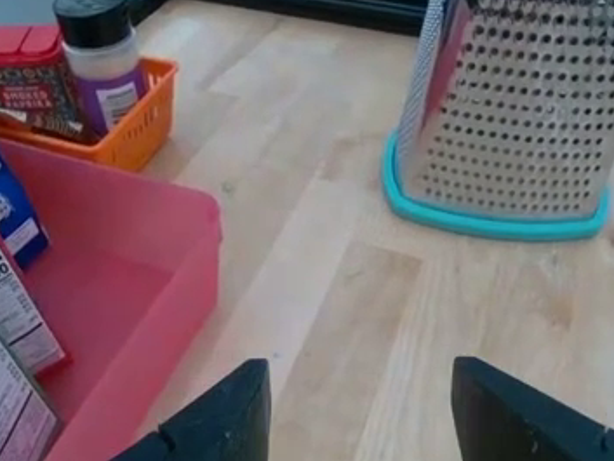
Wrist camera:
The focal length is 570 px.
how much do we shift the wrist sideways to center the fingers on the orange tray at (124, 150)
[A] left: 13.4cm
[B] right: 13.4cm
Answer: [A] left: 13.4cm
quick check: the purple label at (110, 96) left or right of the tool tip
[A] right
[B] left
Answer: [B] left
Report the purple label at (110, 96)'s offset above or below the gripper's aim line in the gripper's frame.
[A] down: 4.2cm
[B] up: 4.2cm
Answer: [B] up: 4.2cm
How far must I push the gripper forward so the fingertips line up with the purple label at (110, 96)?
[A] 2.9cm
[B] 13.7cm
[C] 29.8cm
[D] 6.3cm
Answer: [C] 29.8cm
